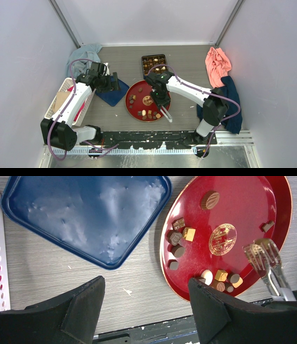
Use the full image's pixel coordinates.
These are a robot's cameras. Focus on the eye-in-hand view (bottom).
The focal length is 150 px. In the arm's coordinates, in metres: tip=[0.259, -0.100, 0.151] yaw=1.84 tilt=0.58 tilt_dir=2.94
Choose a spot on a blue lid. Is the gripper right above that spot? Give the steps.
Blue lid: pixel (91, 214)
Where the gripper would land: (125, 245)
Gap right in the picture: about -0.052 m
Gap up in the picture: about 0.054 m
Picture right, in the arm's axes = (cos(yaw), sin(yaw)) = (cos(1.84), sin(1.84)) = (-0.266, 0.964)
Picture up, in the arm's axes = (-sin(yaw), cos(yaw)) = (-0.964, -0.266)
Move = gap right * picture right + gap up * picture up = -0.052 * (-0.266, 0.964) + 0.054 * (-0.964, -0.266) = (-0.038, -0.064) m
Target = tip + move = (0.259, -0.100) + (-0.038, -0.064) = (0.221, -0.164) m
Length of the move = sqrt((-0.038)^2 + (-0.064)^2) = 0.074 m
Lined up (within 0.02 m)? 0.074 >= 0.02, so no
